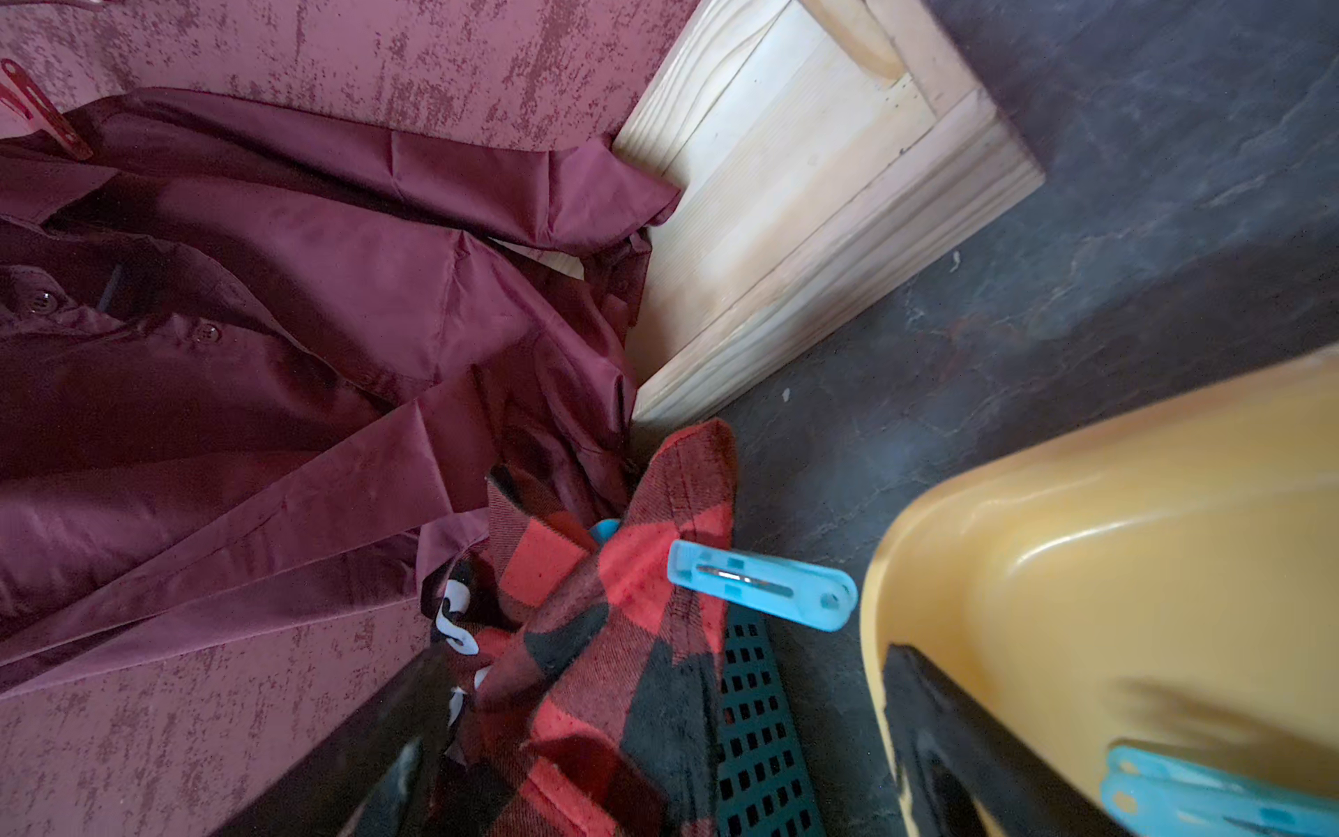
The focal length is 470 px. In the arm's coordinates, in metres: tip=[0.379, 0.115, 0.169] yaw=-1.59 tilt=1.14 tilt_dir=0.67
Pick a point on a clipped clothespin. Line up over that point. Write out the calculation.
Clipped clothespin: pixel (759, 586)
Where the gripper would land: (976, 632)
Error right in the picture ≈ -0.016 m
Error up in the picture ≈ 0.016 m
Picture right, in the arm's axes = (cos(yaw), sin(yaw)) = (cos(-1.59), sin(-1.59)) = (-0.019, -1.000)
Picture up, in the arm's axes = (-sin(yaw), cos(yaw)) = (1.000, -0.019)
Move = error right × picture right + error up × picture up = -0.016 × (-0.019, -1.000) + 0.016 × (1.000, -0.019) = (0.016, 0.016) m
New position = tip + move = (0.379, 0.115) + (0.016, 0.016) = (0.395, 0.131) m
Length of the move = √(0.016² + 0.016²) = 0.023 m
Lined up before moving (within 0.02 m)? 0.023 ≥ 0.02, so no
